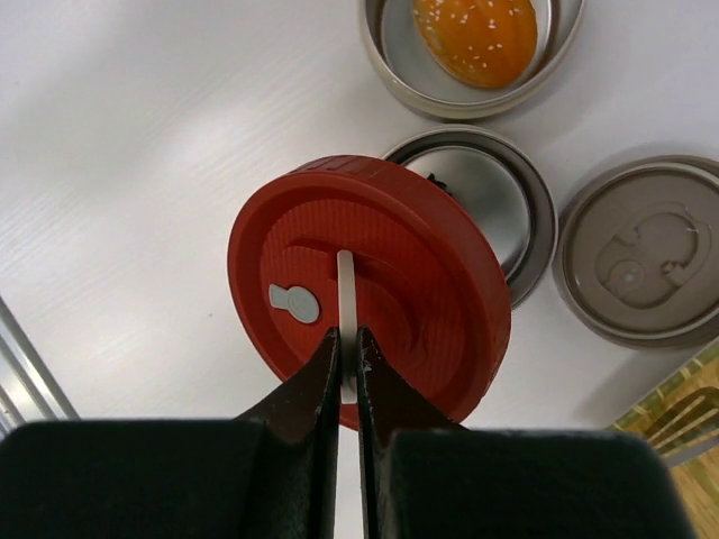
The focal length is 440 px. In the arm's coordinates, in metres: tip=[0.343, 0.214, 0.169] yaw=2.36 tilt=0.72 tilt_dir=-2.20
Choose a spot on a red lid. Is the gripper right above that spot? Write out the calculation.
Red lid: pixel (433, 292)
Where the gripper would land: (353, 323)
Error right in the picture ≈ 0.028 m
Error up in the picture ≈ 0.015 m
Picture right, in the arm's axes = (cos(yaw), sin(yaw)) = (cos(2.36), sin(2.36)) = (-0.710, 0.704)
Picture up, in the arm's axes = (-sin(yaw), cos(yaw)) = (-0.704, -0.710)
Move = error right × picture right + error up × picture up = 0.028 × (-0.710, 0.704) + 0.015 × (-0.704, -0.710) = (-0.030, 0.009) m
Target = tip + move = (0.343, 0.214) + (-0.030, 0.009) = (0.313, 0.223) m
Length of the move = √((-0.030)² + 0.009²) = 0.031 m
Lined up (within 0.02 m)? 0.031 ≥ 0.02, so no
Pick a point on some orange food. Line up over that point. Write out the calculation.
Orange food: pixel (483, 39)
Where the gripper would land: (353, 323)
Error right in the picture ≈ 0.054 m
Error up in the picture ≈ 0.125 m
Picture right, in the arm's axes = (cos(yaw), sin(yaw)) = (cos(2.36), sin(2.36)) = (-0.710, 0.704)
Picture up, in the arm's axes = (-sin(yaw), cos(yaw)) = (-0.704, -0.710)
Move = error right × picture right + error up × picture up = 0.054 × (-0.710, 0.704) + 0.125 × (-0.704, -0.710) = (-0.126, -0.051) m
Target = tip + move = (0.343, 0.214) + (-0.126, -0.051) = (0.217, 0.163) m
Length of the move = √((-0.126)² + (-0.051)²) = 0.136 m
Lined up before the move (within 0.02 m)? 0.136 ≥ 0.02, so no
